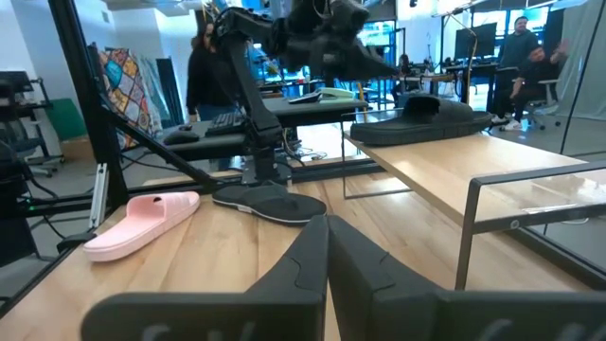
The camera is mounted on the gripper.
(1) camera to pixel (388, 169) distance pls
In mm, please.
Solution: 403mm
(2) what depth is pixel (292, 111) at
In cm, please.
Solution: 103.3cm
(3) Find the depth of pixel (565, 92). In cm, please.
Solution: 352.5cm
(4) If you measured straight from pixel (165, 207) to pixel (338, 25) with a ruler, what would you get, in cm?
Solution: 44.7cm
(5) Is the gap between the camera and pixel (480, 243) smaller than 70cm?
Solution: yep
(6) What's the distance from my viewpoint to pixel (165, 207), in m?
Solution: 0.586m
